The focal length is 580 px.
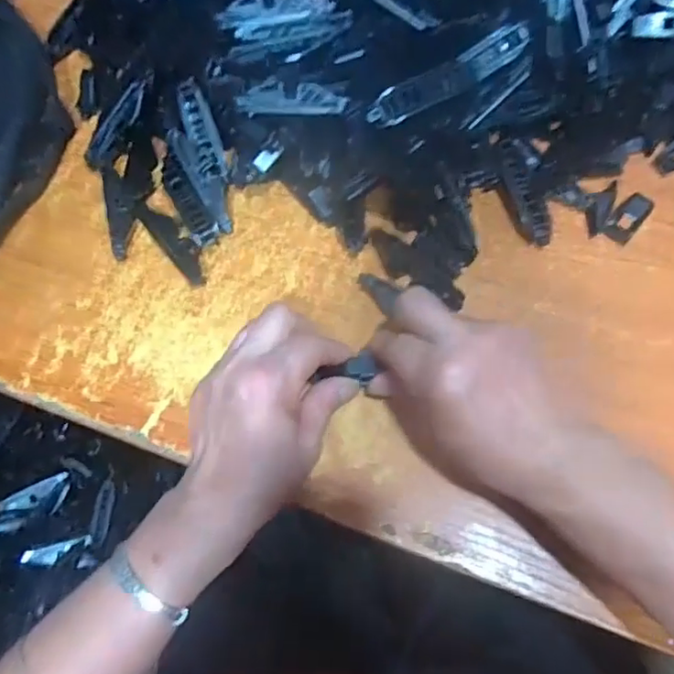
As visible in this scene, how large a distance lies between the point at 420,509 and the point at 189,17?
0.40m

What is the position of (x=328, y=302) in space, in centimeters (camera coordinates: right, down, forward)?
(-0.6, -2.4, 40.1)

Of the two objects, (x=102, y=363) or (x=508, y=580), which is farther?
(x=102, y=363)

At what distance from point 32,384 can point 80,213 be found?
0.13 meters

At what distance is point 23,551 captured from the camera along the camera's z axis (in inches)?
27.55

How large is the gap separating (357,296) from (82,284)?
0.644 feet

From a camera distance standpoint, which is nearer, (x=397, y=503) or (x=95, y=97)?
(x=397, y=503)

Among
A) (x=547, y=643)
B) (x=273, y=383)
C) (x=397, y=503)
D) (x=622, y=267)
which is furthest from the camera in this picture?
(x=547, y=643)

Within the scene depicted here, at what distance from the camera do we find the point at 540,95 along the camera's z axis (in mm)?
390

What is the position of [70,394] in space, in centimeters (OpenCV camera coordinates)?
(-17.7, 3.8, 38.7)

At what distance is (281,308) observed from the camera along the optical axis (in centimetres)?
34.5

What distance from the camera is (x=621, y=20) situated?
1.365 feet

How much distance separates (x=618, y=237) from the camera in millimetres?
401

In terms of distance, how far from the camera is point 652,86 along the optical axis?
415 millimetres

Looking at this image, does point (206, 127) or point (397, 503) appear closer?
point (397, 503)

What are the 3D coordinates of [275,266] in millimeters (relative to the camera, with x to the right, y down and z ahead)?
(-44, -50, 414)

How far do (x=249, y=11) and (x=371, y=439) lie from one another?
297 mm

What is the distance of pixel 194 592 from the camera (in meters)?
0.30

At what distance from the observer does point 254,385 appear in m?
0.31

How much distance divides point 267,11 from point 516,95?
0.583ft

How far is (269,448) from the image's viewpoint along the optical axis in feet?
1.01

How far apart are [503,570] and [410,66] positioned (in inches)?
12.73

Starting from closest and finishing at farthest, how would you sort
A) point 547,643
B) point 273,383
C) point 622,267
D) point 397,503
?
point 273,383
point 397,503
point 622,267
point 547,643
